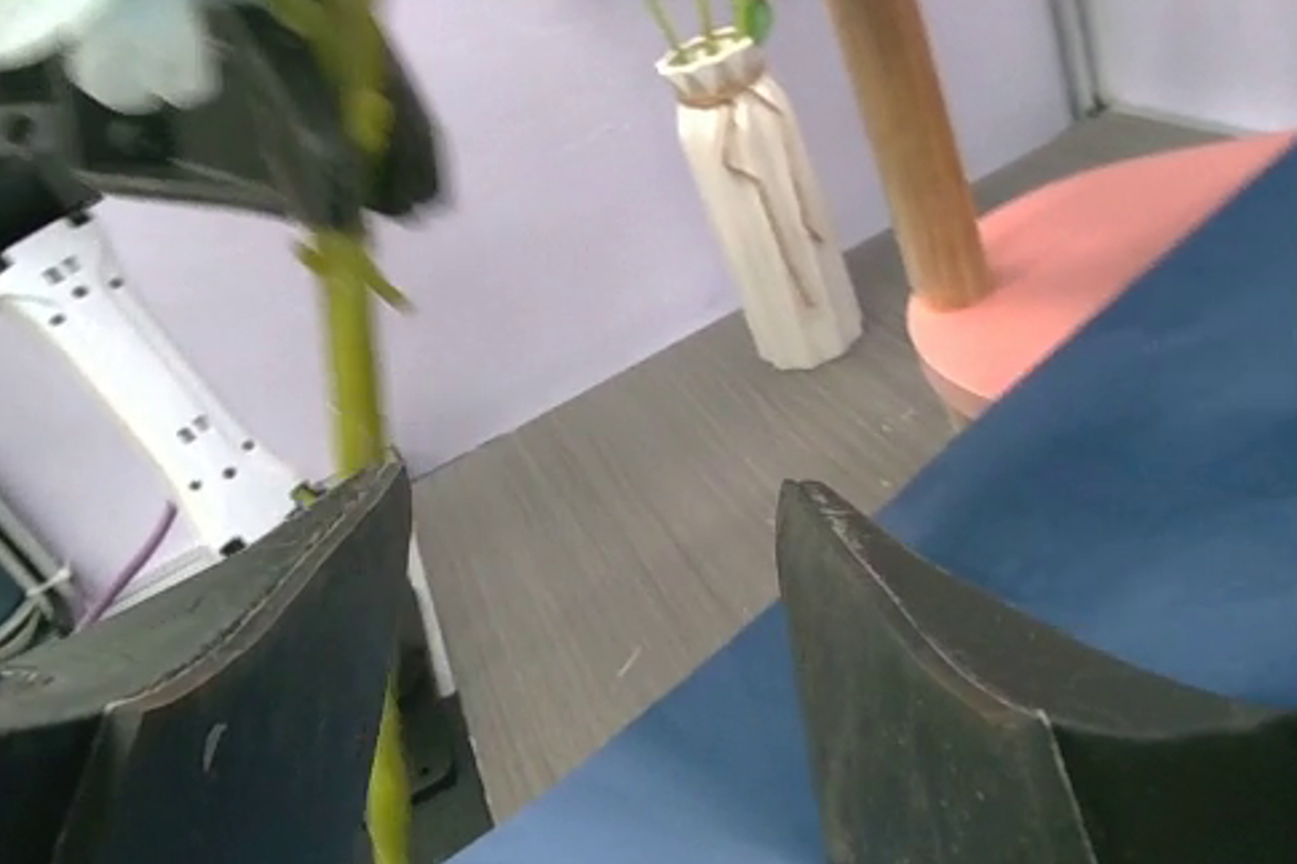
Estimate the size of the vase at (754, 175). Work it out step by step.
True size ≈ 24.4 cm
Edge pixels: (704, 38), (823, 362)
Size in the image = √((823 − 704)² + (362 − 38)²) = 345 px
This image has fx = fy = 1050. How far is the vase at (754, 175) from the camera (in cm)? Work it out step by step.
Distance from the camera = focal length × true size ÷ size in the image = 1050 × 24.4 ÷ 345 = 74.3 cm
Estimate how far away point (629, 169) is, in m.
0.894
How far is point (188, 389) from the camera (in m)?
0.555
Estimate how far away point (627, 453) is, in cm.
77.2
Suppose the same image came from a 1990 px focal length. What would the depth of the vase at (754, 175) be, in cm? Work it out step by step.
Distance from the camera = focal length × true size ÷ size in the image = 1990 × 24.4 ÷ 345 = 140.7 cm
